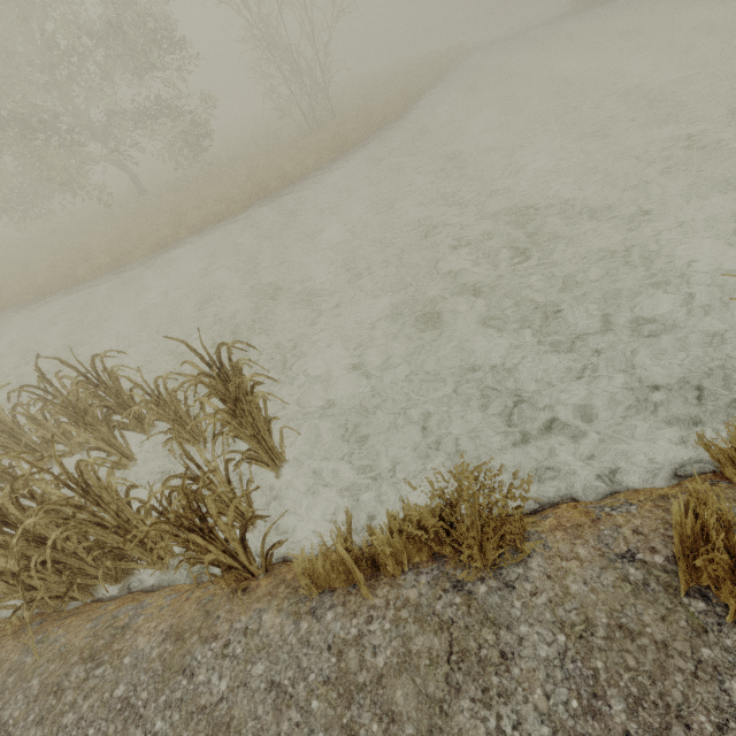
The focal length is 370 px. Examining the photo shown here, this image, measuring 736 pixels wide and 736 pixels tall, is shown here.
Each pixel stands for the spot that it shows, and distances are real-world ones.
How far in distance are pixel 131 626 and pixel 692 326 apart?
20.1ft

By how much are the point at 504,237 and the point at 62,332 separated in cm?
1134

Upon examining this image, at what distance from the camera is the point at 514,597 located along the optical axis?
2160 mm

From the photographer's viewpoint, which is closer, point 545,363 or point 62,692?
point 62,692

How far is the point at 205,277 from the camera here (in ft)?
32.3

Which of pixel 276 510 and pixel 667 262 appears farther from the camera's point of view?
pixel 667 262

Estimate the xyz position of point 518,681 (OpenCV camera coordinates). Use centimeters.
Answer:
(77, 160, 188)

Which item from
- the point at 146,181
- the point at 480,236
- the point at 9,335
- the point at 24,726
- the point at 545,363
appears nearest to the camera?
the point at 24,726

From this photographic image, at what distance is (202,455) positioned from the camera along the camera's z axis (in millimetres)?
3209

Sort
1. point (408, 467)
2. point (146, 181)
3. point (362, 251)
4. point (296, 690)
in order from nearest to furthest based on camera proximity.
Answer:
point (296, 690) → point (408, 467) → point (362, 251) → point (146, 181)

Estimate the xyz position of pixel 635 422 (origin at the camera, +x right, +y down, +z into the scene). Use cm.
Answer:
(256, 52, 352)

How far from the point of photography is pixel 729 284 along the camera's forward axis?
4398 mm

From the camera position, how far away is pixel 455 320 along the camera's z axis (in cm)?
545

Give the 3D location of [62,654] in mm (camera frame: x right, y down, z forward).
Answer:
(-2308, 2169, 2781)

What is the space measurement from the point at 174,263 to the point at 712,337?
41.2 ft

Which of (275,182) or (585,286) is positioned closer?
(585,286)

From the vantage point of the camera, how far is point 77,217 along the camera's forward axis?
72.5 feet

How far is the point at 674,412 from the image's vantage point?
3.48 metres

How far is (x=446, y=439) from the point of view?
4.00m

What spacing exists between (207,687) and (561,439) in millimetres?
3429

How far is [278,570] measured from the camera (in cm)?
311
